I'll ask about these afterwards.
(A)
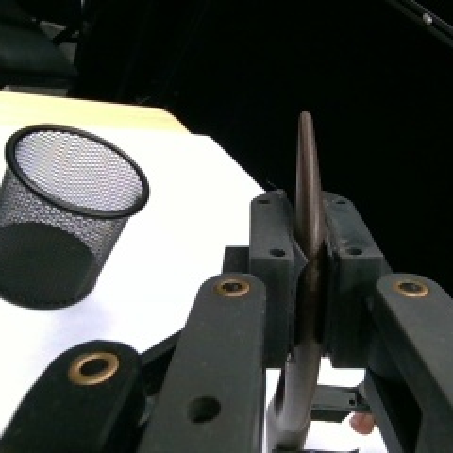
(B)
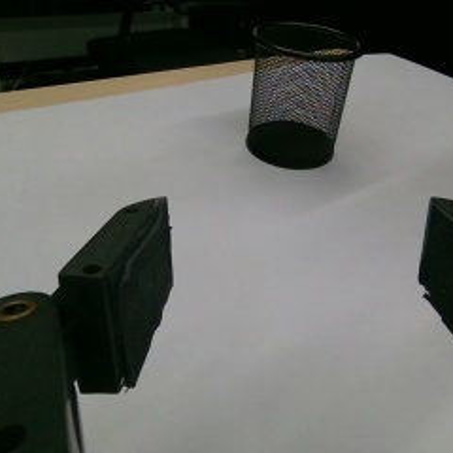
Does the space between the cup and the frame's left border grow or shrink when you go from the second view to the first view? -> shrink
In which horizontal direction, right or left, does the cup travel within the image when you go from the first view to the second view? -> right
